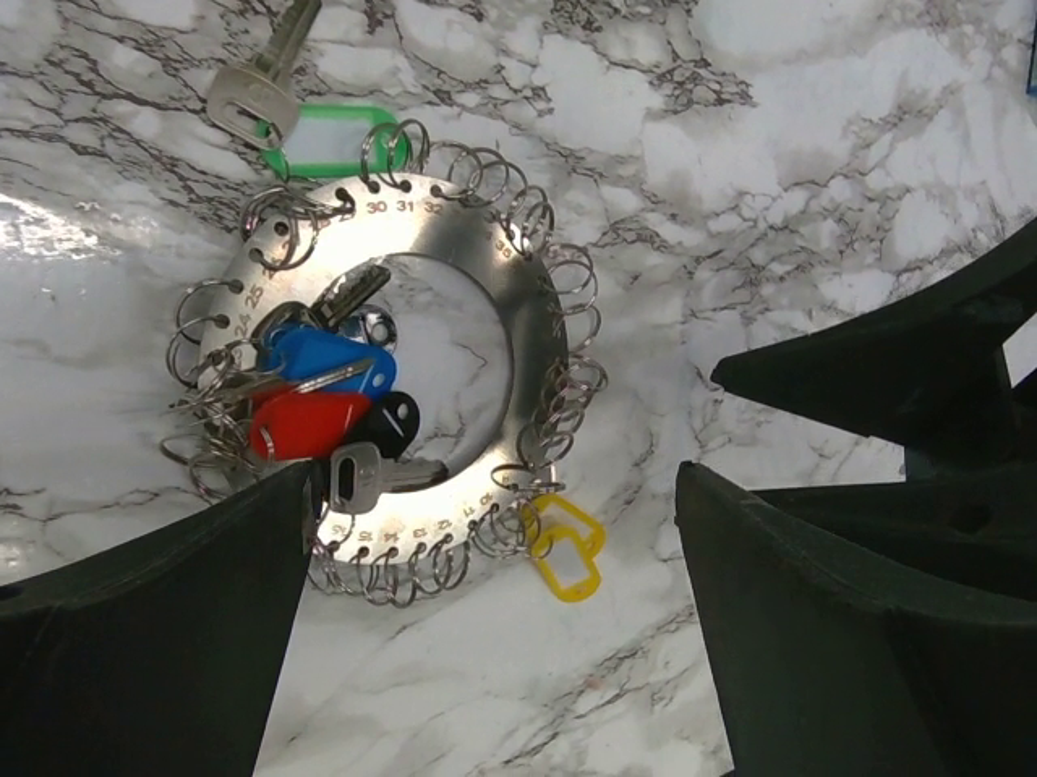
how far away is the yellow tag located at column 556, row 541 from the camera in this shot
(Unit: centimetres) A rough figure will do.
The depth is 28 cm.
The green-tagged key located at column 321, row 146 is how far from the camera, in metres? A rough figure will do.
Its depth is about 0.21 m.
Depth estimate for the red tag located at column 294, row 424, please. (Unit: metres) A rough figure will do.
Maybe 0.19 m.
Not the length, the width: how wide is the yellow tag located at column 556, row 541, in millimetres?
About 24 mm.
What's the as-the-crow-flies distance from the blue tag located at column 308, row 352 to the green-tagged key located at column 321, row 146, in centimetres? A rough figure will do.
About 7 cm.
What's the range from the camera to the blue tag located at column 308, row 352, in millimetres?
About 199 mm.
